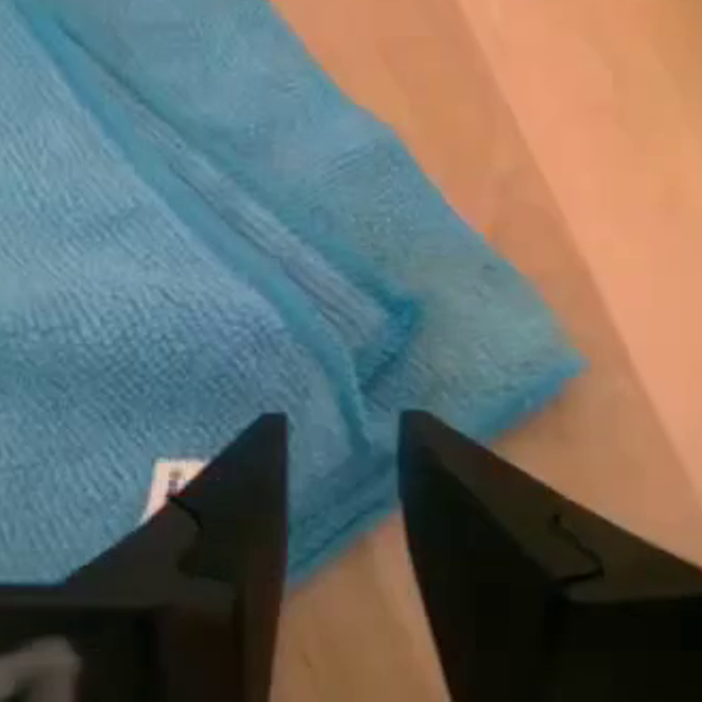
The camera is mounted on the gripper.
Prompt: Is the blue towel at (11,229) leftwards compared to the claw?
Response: yes

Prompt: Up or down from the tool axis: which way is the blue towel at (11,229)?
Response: up

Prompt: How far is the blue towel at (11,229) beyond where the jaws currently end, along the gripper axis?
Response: approx. 4.3 centimetres

